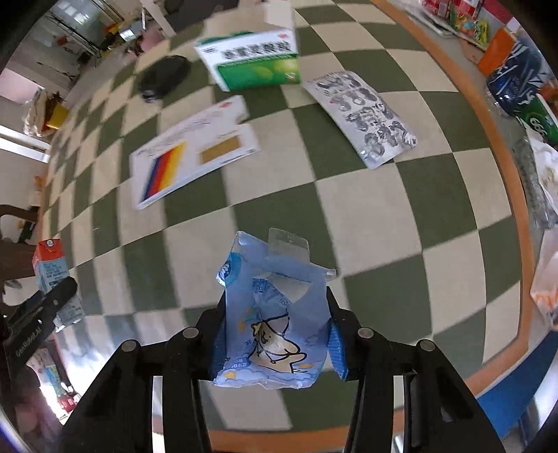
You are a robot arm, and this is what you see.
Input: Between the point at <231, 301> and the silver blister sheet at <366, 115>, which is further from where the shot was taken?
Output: The silver blister sheet at <366, 115>.
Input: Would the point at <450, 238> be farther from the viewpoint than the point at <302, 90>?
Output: No.
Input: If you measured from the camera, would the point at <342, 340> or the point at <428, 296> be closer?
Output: The point at <342, 340>.
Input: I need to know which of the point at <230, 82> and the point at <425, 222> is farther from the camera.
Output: The point at <230, 82>.
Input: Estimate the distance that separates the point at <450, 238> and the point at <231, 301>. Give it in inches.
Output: 7.0 inches.
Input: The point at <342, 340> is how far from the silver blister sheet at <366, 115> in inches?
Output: 7.3 inches.
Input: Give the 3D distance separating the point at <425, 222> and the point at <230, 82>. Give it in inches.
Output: 8.9 inches.
